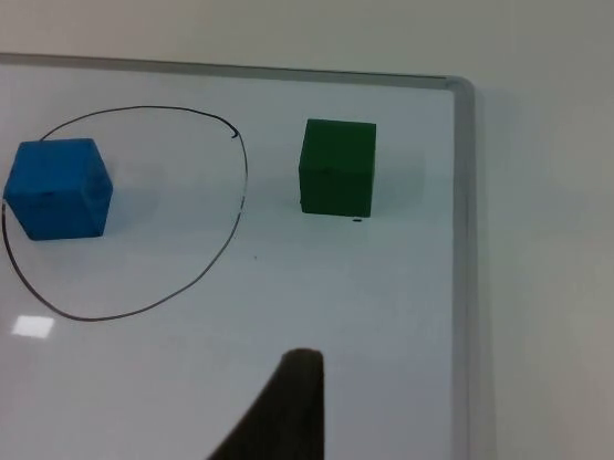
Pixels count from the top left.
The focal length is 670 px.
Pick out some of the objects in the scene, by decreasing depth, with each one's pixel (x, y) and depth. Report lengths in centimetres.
1. green cube: [336, 165], 45.4 cm
2. whiteboard: [375, 295], 44.4 cm
3. blue cube: [59, 188], 44.1 cm

